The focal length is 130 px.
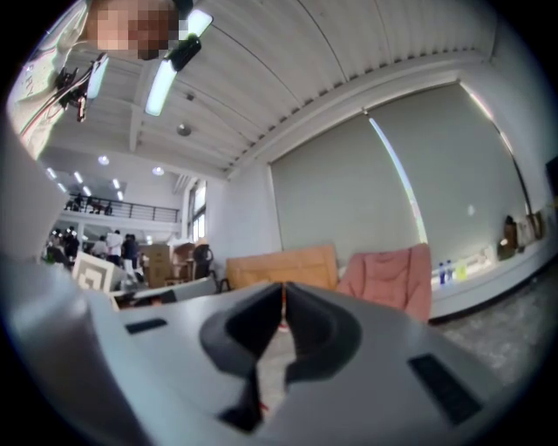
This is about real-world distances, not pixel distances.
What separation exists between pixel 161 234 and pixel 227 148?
483.7 cm

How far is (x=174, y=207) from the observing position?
4.608m

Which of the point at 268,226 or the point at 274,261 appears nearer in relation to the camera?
the point at 274,261

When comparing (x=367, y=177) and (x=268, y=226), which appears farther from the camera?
(x=268, y=226)

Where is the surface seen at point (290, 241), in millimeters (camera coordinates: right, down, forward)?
(129, 329, 1887)

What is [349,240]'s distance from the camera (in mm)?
1387

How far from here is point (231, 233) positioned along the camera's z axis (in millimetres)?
2545

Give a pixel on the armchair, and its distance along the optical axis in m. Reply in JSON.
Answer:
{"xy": [393, 280], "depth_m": 0.716}

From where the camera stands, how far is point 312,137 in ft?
5.893

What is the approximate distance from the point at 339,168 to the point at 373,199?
57.5cm

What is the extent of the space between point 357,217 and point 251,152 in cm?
208.6

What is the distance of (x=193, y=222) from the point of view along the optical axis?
485.4 cm

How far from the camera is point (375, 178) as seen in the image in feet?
4.107

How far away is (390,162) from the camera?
114.6 cm

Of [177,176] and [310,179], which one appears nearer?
[310,179]

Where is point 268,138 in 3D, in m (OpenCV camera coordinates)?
(-0.234, -1.374, 2.008)

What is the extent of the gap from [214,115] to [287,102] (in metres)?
1.051

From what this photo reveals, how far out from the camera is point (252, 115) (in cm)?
163.2
